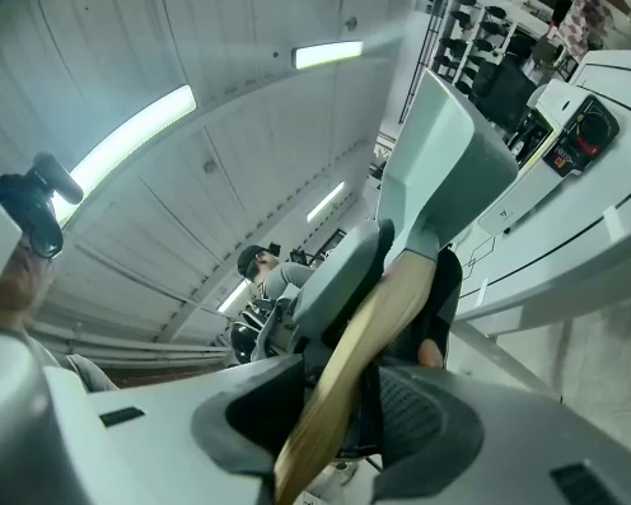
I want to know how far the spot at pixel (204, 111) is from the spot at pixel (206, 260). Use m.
approximately 1.8 m
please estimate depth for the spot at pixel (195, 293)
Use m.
approximately 2.6 m
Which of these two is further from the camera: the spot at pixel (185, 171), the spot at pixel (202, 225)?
the spot at pixel (202, 225)
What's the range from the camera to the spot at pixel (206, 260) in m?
approximately 2.5 m
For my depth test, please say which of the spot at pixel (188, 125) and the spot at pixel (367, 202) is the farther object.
the spot at pixel (367, 202)
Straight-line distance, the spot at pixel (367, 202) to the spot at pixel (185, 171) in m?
approximately 3.5 m
